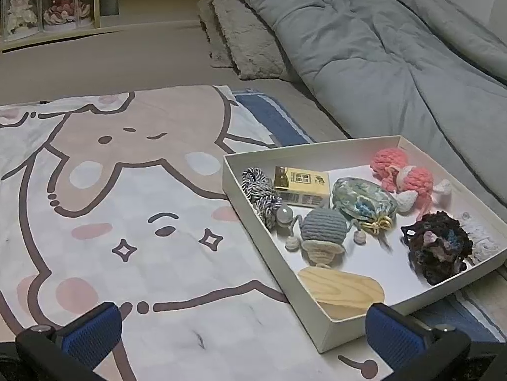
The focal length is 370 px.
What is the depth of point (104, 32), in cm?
101.9
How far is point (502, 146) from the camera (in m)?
0.442
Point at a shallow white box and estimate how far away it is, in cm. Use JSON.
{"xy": [386, 257], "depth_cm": 41.3}
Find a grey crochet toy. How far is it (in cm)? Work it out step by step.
Pixel: (325, 228)
Endpoints: (302, 239), (346, 233)
Size in the image = sqrt((346 - 302)^2 + (239 - 233)^2) = 44 px
True size ≈ 4.7 cm
Distance from the camera = focal length * true size / size in the image = 370 * 4.7 / 44 = 39.5 cm
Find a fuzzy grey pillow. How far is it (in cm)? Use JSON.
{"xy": [256, 52], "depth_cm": 85.2}
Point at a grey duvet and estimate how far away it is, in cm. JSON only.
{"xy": [388, 55], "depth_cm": 70.6}
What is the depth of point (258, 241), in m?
0.402
